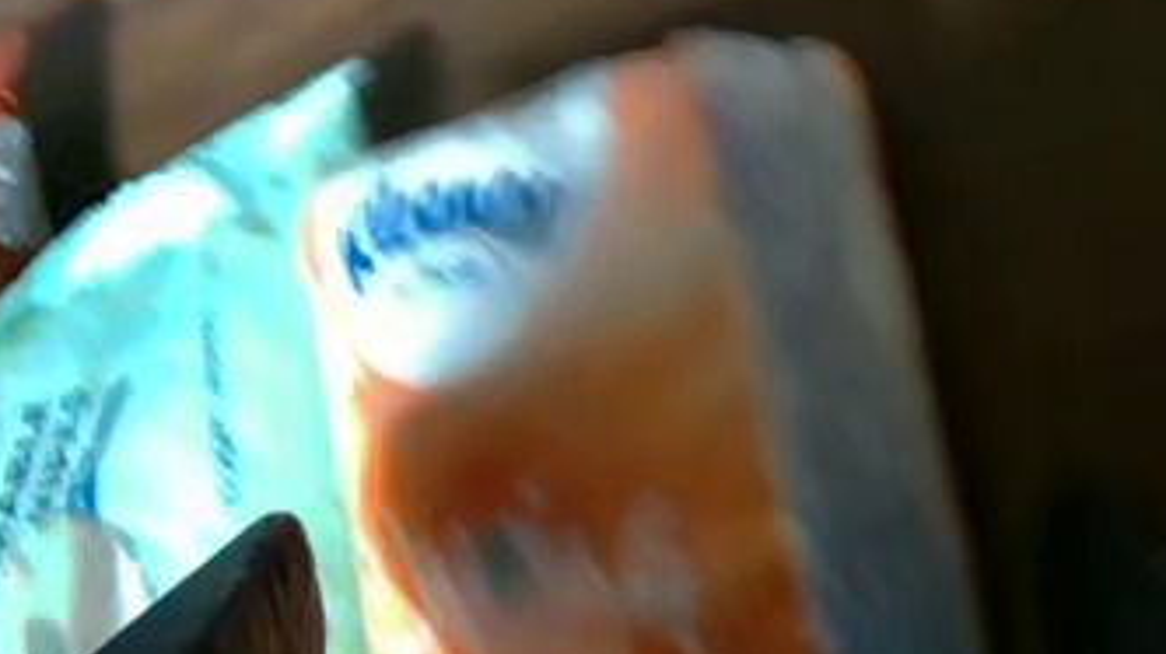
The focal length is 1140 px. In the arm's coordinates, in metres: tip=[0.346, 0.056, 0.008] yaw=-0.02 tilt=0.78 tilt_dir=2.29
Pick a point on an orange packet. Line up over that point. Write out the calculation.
Orange packet: at (632, 470)
Spot straight below the gripper: (649, 598)
Offset right in the image ≈ 0.004 m
Offset up in the image ≈ 0.012 m
Image right, in the arm's axes = (cos(yaw), sin(yaw)) = (cos(-0.02), sin(-0.02)) = (1.000, -0.020)
Image up, in the arm's axes = (-sin(yaw), cos(yaw)) = (0.020, 1.000)
Move = offset right × image right + offset up × image up = 0.004 × (1.000, -0.020) + 0.012 × (0.020, 1.000) = (0.004, 0.012) m
Target = tip + move = (0.346, 0.056) + (0.004, 0.012) = (0.350, 0.068) m
Length of the move = √(0.004² + 0.012²) = 0.013 m
Lined up before the move (within 0.02 m)? 0.013 < 0.02, so yes
